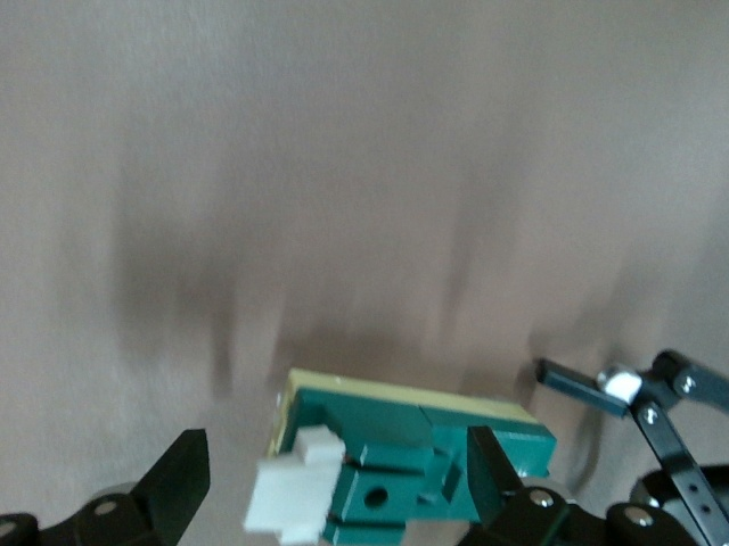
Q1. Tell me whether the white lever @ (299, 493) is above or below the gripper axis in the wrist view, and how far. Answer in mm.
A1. Move 8 millimeters down.

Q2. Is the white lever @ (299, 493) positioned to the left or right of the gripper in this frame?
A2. The white lever @ (299, 493)? left.

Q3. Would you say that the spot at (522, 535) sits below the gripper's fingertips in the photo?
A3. Yes.

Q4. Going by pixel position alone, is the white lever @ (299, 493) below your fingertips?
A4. Yes.

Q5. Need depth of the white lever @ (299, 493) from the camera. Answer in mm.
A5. 142 millimeters, roughly.

